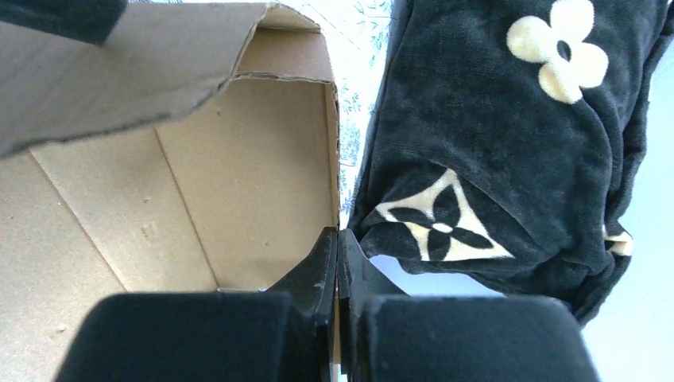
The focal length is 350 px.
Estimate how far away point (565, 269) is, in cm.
40.8
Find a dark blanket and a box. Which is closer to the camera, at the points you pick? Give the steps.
Dark blanket: pixel (506, 145), depth: about 37.1 cm
Box: pixel (110, 200), depth: about 16.1 cm
Compare the depths: 16.1 < 37.1
Closer to the camera: box
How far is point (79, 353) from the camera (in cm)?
3.1
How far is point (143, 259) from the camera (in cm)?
18.4
